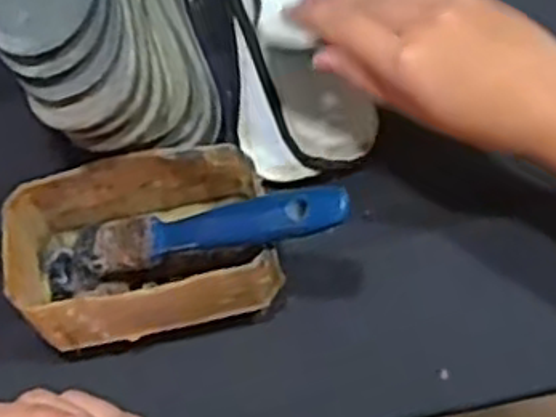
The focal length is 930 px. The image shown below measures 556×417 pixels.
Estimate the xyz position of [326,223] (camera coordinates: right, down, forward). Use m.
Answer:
(0.021, 0.007, 0.412)

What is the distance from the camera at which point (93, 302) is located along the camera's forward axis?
0.44m

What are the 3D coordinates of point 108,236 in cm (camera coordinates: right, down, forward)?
(-8.7, 1.4, 47.6)

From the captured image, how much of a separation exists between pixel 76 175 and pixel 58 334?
0.08 meters

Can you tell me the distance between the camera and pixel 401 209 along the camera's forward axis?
0.50 meters

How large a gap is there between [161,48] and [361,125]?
0.382 feet

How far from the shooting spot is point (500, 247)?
49.6cm

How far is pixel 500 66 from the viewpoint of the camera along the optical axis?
0.40 metres

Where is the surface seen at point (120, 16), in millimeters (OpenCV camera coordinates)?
(-70, -85, 413)

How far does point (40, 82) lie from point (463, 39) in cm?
18.4

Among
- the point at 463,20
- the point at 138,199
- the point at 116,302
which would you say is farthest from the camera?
the point at 138,199

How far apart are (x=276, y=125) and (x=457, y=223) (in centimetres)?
11.2

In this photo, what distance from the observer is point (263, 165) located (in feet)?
1.67

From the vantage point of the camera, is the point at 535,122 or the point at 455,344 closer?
the point at 535,122

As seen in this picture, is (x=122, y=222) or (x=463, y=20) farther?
(x=122, y=222)

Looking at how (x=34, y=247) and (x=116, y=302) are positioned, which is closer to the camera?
(x=116, y=302)

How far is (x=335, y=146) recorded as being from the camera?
1.647 feet

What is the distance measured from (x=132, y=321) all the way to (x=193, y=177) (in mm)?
78

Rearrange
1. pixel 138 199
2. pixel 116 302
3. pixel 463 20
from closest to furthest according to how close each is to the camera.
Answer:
pixel 463 20
pixel 116 302
pixel 138 199

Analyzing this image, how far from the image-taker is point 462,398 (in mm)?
479

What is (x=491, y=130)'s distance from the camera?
0.41 metres

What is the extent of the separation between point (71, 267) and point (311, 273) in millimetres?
127

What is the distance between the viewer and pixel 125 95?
41.3 centimetres
